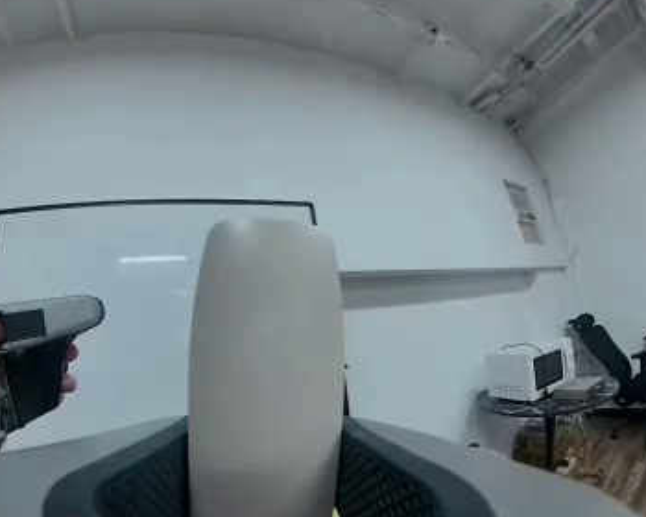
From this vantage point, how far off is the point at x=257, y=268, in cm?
8.2 centimetres
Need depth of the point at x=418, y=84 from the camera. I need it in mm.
2341 millimetres
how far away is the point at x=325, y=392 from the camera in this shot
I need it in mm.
81 millimetres
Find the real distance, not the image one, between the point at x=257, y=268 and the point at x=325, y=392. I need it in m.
0.044 metres
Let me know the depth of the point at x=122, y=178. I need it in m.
0.951 metres
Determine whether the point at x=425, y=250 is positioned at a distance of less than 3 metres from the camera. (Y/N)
Y
